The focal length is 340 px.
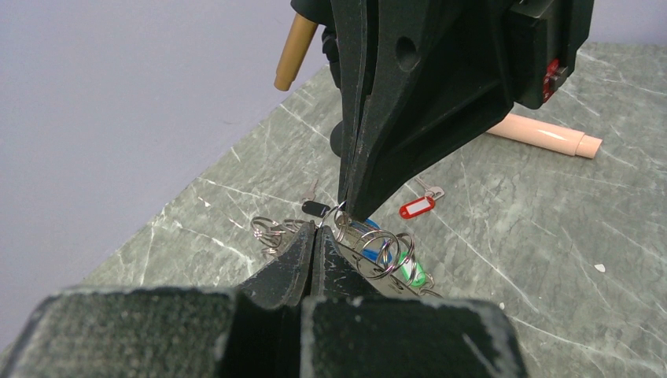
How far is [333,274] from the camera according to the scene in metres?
0.090

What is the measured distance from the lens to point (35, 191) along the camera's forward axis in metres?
0.503

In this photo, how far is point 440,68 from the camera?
0.380 feet

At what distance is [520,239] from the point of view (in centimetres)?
39.0

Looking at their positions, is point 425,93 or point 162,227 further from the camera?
point 162,227

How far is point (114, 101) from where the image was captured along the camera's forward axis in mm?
538

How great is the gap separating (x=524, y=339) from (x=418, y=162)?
27.7 cm

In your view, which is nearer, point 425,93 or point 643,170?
point 425,93

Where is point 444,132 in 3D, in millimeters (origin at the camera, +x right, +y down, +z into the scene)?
(47, -25, 142)

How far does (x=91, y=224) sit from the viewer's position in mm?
573

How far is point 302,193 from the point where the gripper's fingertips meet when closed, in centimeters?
40.6

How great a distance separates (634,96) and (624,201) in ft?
0.651

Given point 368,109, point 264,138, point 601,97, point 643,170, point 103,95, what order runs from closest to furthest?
1. point 368,109
2. point 643,170
3. point 601,97
4. point 103,95
5. point 264,138

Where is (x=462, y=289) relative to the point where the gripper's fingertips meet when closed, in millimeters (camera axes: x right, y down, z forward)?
(149, 91, 223)

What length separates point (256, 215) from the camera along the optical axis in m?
0.552

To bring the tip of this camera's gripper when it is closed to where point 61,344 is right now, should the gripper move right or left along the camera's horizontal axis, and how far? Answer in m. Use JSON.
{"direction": "left", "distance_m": 0.019}

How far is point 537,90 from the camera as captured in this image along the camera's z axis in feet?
0.391

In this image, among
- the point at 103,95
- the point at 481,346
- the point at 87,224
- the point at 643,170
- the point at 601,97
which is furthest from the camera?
the point at 87,224

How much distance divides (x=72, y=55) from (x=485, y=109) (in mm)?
578

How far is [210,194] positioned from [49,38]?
1.036ft

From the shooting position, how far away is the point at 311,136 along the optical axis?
646mm

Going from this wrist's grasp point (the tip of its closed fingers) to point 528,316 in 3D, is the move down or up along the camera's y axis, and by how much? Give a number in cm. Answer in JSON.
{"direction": "down", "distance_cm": 10.7}

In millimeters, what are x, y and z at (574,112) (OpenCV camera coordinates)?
(352, -115, 488)

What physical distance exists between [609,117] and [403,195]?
0.302 meters

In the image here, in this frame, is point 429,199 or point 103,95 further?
point 103,95

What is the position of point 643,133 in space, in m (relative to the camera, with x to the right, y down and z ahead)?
(0.398, -0.074, 0.430)
